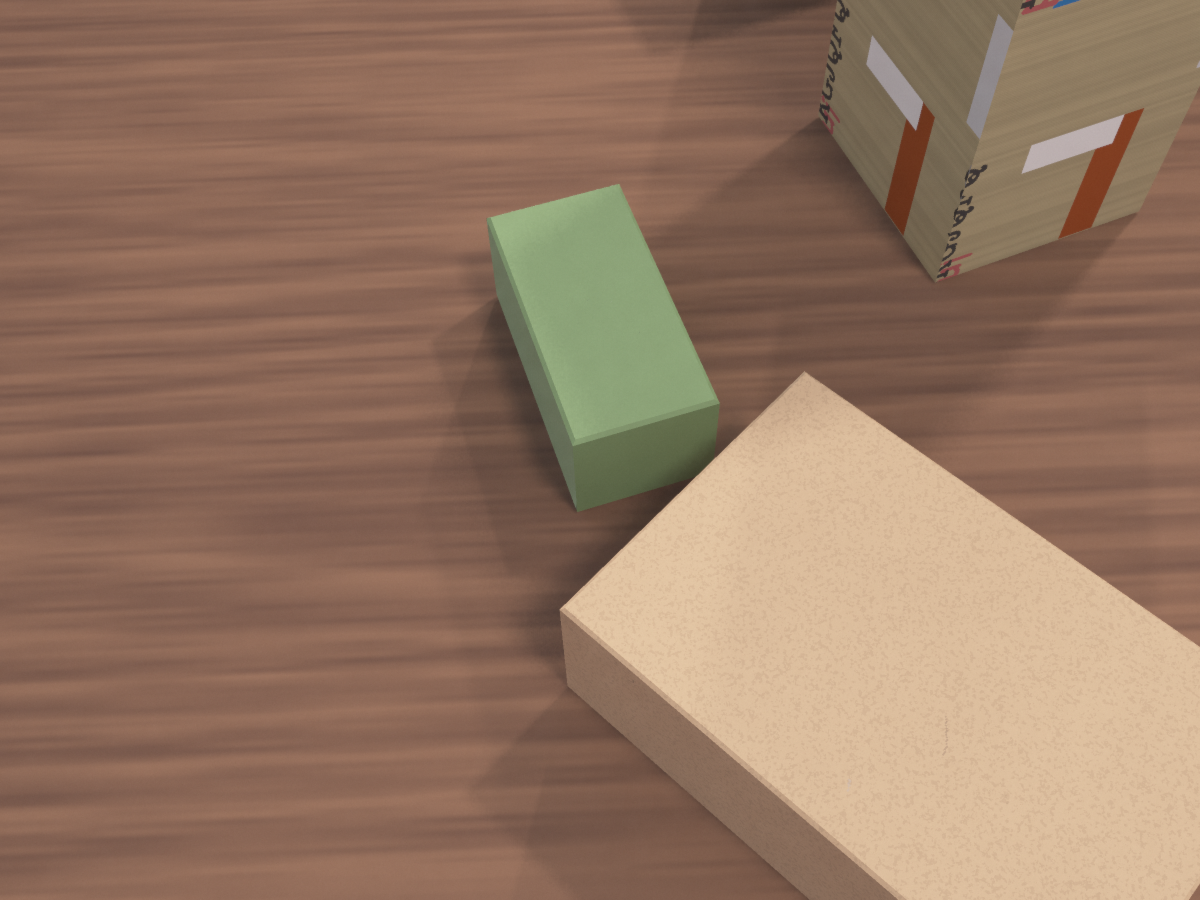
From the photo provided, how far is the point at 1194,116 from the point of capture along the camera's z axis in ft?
1.299

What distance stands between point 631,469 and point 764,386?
51 mm

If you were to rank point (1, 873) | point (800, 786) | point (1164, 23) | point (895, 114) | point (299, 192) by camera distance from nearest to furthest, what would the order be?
point (800, 786) → point (1, 873) → point (1164, 23) → point (895, 114) → point (299, 192)

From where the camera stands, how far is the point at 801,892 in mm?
278

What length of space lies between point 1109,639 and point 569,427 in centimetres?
12.3

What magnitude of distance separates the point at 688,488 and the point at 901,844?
84 millimetres

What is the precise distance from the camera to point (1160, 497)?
12.89 inches

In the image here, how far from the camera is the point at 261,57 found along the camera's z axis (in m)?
0.417

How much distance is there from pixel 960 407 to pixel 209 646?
0.646 feet

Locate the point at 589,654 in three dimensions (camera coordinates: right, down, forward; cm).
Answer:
(-0.2, 4.2, 27.4)

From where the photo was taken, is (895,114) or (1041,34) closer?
(1041,34)

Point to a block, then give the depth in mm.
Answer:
[602, 347], 314 mm

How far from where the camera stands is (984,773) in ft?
0.813

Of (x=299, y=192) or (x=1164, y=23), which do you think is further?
(x=299, y=192)

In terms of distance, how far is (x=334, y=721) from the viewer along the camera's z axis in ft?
0.986

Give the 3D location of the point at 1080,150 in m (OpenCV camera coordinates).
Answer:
(0.123, -0.077, 0.338)

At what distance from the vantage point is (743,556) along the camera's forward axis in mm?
273

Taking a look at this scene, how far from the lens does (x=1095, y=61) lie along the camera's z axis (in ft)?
1.017
